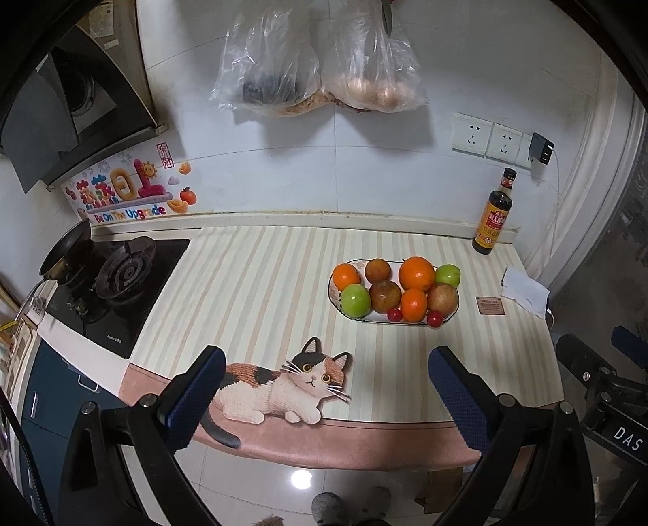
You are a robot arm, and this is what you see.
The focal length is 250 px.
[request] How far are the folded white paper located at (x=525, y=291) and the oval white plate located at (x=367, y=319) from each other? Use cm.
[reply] Approx. 40.3 cm
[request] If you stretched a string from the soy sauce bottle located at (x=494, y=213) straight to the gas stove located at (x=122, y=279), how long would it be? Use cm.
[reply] Approx. 100.5 cm
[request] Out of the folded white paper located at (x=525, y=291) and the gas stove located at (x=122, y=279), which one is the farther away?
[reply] The gas stove
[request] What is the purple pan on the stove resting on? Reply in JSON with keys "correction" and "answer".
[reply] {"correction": "The pan is black, not purple.", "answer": "It is resting on a burner of the black stove."}
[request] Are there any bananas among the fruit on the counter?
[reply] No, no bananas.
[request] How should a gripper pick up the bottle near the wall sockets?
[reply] Grip its body from the sides, keeping it upright.
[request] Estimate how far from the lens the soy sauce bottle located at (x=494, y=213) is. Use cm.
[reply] Approx. 47.8 cm
